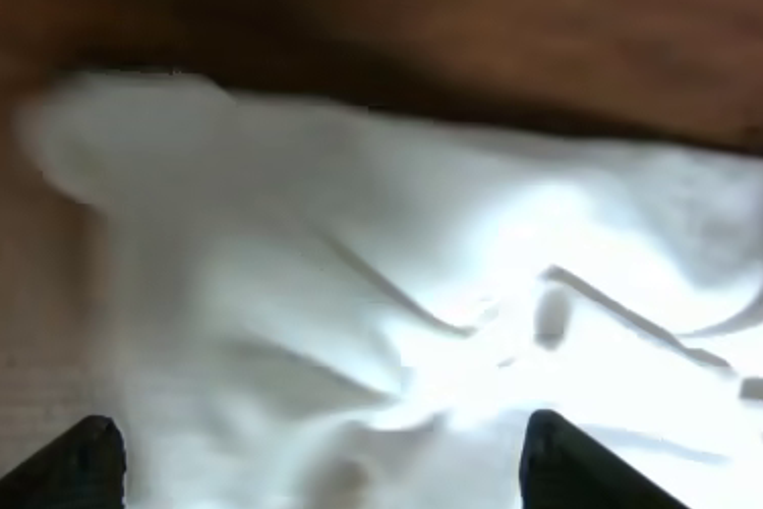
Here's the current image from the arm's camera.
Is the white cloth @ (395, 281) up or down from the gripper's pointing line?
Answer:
down
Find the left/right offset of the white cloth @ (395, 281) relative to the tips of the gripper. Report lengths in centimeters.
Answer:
2.5 to the right
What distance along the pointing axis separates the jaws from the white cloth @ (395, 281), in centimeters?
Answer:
8.6
